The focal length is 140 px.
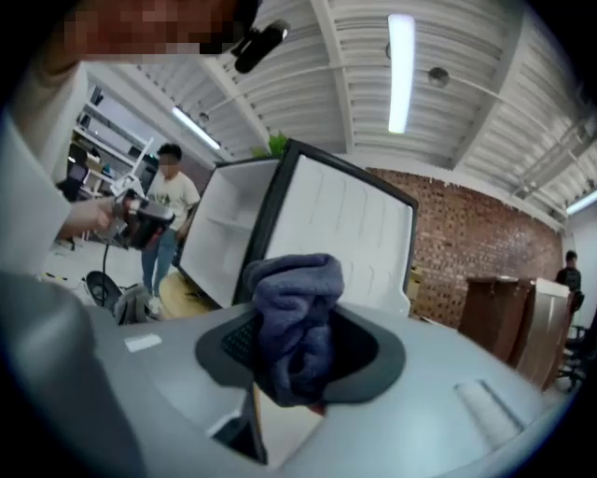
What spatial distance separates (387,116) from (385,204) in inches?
82.48

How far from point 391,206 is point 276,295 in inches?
12.88

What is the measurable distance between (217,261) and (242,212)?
25.6 cm

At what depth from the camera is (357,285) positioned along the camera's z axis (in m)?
0.269

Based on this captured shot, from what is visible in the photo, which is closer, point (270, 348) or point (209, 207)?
point (270, 348)

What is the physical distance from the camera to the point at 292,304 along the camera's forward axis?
0.079m

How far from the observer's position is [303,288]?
8.2 cm

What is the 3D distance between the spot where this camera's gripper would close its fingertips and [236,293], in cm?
17.8

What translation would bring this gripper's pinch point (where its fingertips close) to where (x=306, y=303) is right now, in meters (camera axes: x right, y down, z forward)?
(0.011, -0.009, -0.024)

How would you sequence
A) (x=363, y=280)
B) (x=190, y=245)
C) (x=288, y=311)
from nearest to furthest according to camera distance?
1. (x=288, y=311)
2. (x=363, y=280)
3. (x=190, y=245)

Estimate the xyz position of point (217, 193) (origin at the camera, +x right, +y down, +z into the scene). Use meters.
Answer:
(-0.351, -0.168, 0.543)

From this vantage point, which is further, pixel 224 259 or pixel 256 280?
pixel 224 259

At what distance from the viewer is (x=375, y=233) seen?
28.4 cm

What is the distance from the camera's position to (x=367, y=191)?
28.9 cm

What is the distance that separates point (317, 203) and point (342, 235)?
0.266 feet

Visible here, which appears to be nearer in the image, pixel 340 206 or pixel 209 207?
pixel 340 206

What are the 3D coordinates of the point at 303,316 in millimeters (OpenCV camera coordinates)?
(3, 52, 81)

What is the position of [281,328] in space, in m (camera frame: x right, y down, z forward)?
(-0.011, 0.060, 0.078)

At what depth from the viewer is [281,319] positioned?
0.078m

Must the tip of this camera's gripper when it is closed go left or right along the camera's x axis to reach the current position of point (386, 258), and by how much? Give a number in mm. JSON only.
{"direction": "right", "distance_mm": 200}

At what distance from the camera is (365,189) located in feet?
0.947

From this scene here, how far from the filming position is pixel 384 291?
273 millimetres

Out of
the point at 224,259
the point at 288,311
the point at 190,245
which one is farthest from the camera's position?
the point at 224,259

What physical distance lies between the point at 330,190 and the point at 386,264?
204 mm

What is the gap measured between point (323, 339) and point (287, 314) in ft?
0.106

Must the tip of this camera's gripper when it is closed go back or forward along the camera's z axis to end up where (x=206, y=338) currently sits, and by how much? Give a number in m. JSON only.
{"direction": "back", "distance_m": 0.056}

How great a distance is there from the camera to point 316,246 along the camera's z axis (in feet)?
0.869
